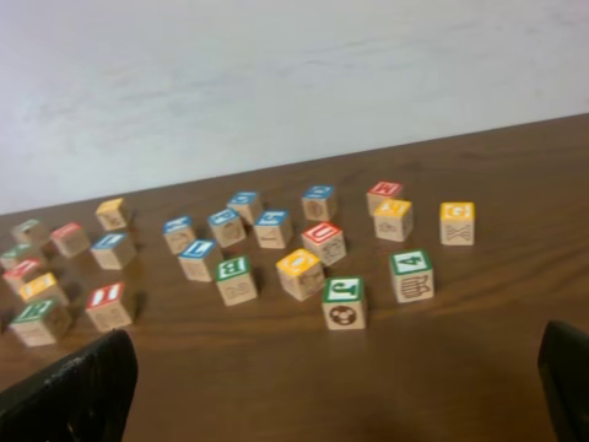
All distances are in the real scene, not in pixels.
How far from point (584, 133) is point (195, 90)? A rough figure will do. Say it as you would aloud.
Five hundred forty-six millimetres.
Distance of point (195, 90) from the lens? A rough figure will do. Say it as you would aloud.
Five hundred eighty-four millimetres.
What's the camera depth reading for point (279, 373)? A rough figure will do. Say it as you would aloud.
Three hundred millimetres.
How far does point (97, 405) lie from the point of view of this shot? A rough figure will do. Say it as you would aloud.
Eighty-one millimetres.
